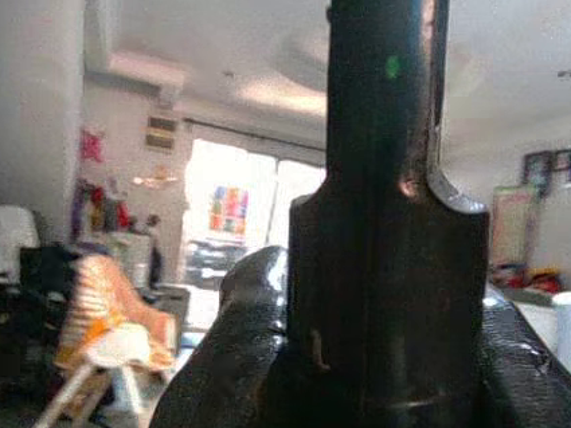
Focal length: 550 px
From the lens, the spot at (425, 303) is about 5.7 centimetres away.
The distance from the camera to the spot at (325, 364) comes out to 6.0 centimetres.
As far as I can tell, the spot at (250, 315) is 7.0 centimetres from the camera.
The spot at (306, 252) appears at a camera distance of 6.3 centimetres.
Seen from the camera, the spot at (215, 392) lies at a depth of 5.9 centimetres.
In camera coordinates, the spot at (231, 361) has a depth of 6.3 centimetres.
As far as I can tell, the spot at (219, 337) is 6.8 centimetres from the camera.
